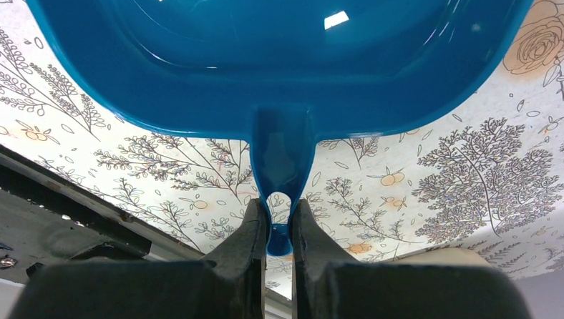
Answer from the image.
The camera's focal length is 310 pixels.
depth of the surface at [66, 216] (cm) = 20.2
camera range to the surface at [542, 247] (cm) = 29.3
the surface at [495, 89] z-depth (cm) = 15.2
